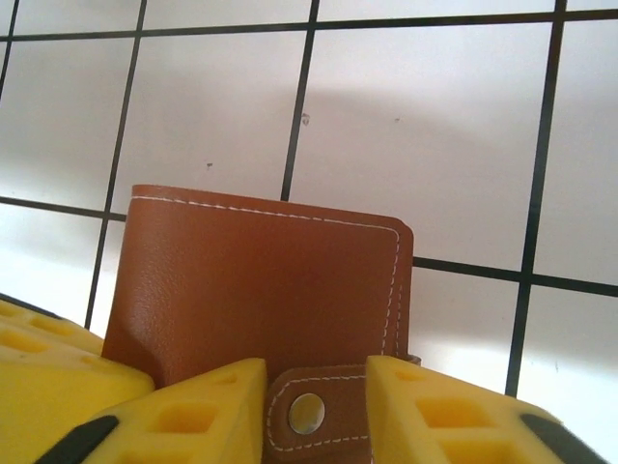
[request] Find the real distance, not the image one, between the spot at pixel (x=309, y=93) and the spot at pixel (x=403, y=72).
[reply] 4.1 cm.
[request] Find the distance between the spot at pixel (x=510, y=366) and the spot at pixel (x=294, y=349).
[reply] 9.1 cm.
[request] Find the depth of the spot at pixel (x=561, y=54).
[reply] 14.2 cm.
